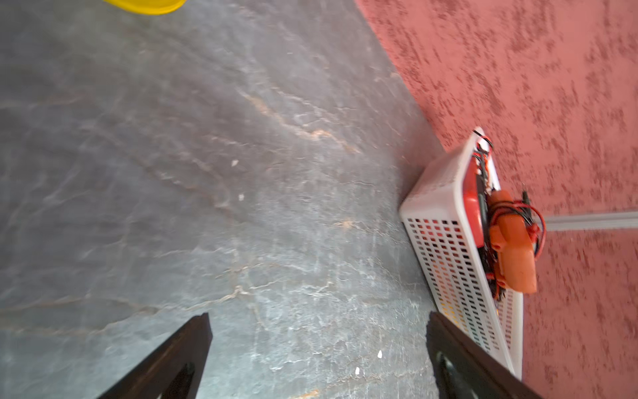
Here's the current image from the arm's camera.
**Tell me the sideways distance I'd have to cover to line up with the white perforated basket at (433, 209). Give it in m.**
right: 0.166

**Suppose you drive the end effector forward by 0.17 m. Would you still come up short of the white perforated basket at (433, 209)?**
yes

